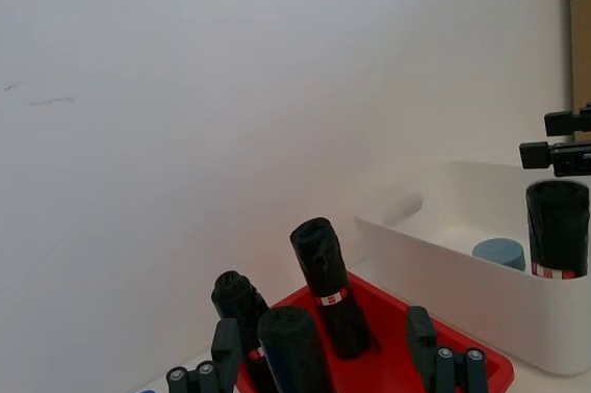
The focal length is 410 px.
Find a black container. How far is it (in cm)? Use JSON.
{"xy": [296, 359], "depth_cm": 27.6}
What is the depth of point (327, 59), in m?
0.55
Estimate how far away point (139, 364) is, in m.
0.50
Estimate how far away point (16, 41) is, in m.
0.39
